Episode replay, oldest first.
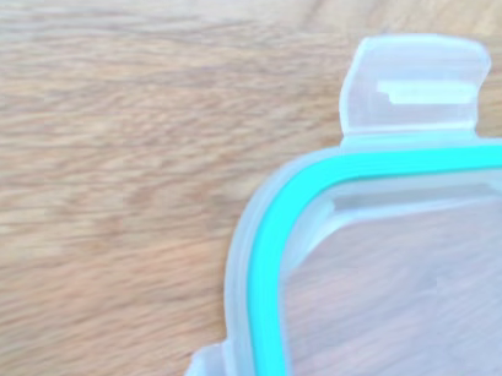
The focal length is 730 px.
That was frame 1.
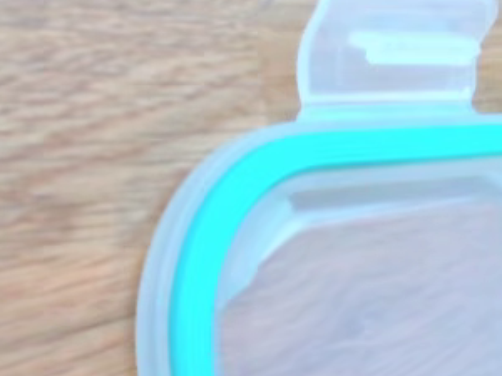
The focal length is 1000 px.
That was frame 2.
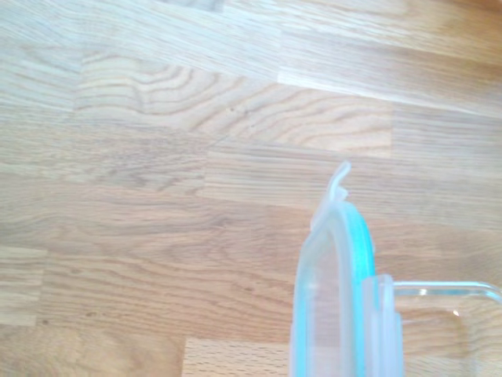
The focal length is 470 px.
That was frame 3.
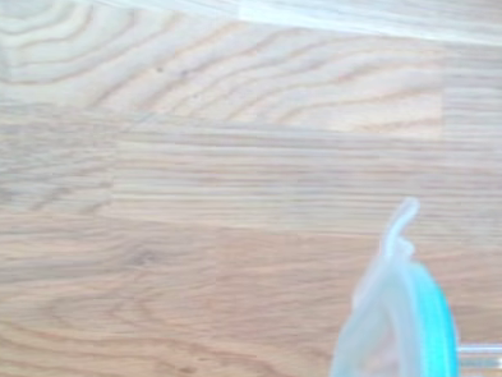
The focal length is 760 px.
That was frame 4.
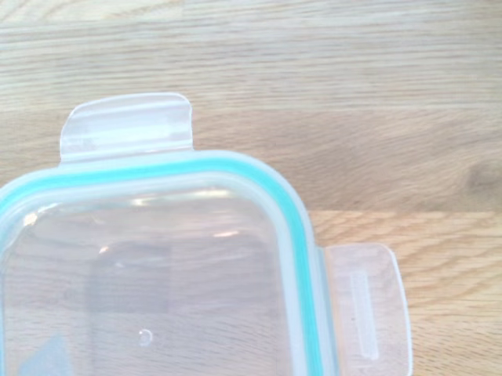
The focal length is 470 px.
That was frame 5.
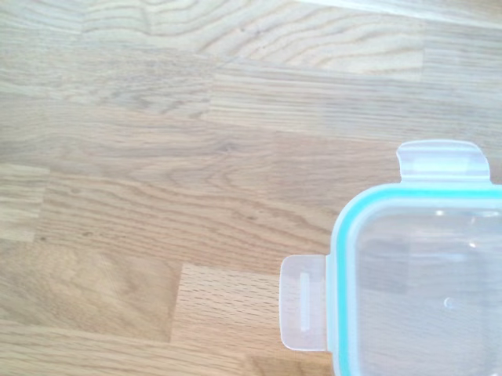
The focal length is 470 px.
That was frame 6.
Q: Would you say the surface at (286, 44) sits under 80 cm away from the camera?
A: yes
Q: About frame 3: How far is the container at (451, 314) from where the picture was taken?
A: 37.2 cm
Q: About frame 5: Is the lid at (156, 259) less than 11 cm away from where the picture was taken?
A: no
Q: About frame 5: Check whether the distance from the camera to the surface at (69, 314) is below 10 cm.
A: no
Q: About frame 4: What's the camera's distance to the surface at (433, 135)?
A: 36.3 cm
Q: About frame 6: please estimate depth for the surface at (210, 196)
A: 32.5 cm
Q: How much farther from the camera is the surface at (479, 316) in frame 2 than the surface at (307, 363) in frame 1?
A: 4.0 cm
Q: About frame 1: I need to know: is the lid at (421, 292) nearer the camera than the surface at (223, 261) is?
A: no
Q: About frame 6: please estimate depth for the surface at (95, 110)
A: 33.5 cm
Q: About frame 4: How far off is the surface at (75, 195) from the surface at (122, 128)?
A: 3.7 cm
